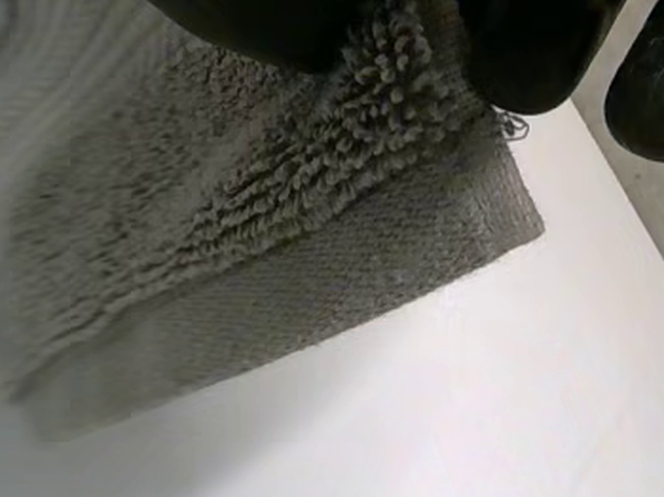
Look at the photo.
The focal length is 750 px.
<question>Can you see whether pixel <319, 359> or pixel <427, 349> is farther from the camera?
A: pixel <319, 359>
B: pixel <427, 349></question>
<answer>B</answer>
<question>Who's closer to the camera, pixel <232, 465> or pixel <2, 361>?
A: pixel <232, 465>
B: pixel <2, 361></question>
<answer>B</answer>
<question>Can you tell how far pixel <477, 395> is from the camera?
A: 40.0 cm
B: 67.4 cm
C: 23.7 cm</question>
<answer>A</answer>
